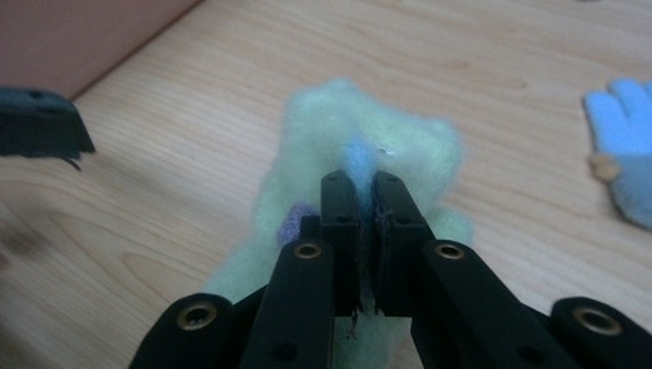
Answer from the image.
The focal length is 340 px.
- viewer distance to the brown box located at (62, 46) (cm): 19.2
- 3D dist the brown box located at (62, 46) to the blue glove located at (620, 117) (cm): 34.5
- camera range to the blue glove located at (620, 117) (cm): 21.3
